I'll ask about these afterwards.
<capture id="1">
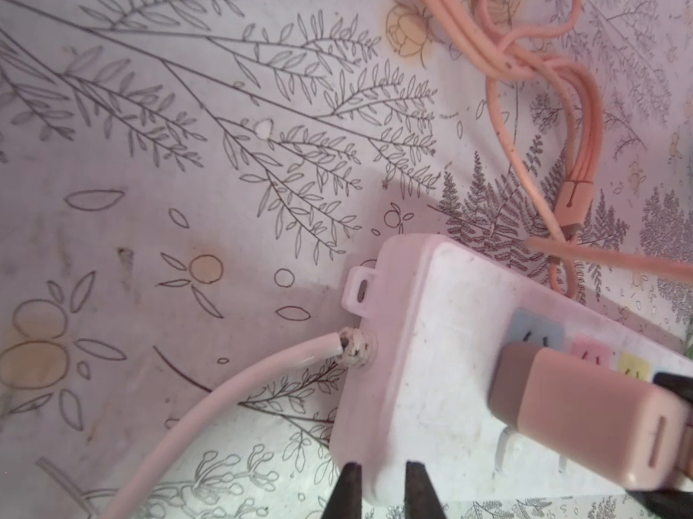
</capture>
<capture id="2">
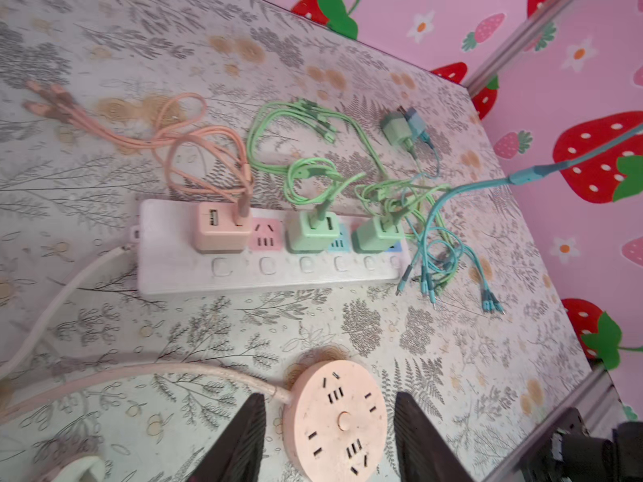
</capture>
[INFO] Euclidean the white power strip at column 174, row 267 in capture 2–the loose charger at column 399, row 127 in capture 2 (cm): 41
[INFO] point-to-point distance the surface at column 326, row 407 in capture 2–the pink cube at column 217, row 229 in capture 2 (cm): 17
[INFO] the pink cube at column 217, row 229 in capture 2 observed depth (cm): 21
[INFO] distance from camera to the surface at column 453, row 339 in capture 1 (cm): 11
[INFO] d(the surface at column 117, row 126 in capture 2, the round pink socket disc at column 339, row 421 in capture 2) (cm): 34
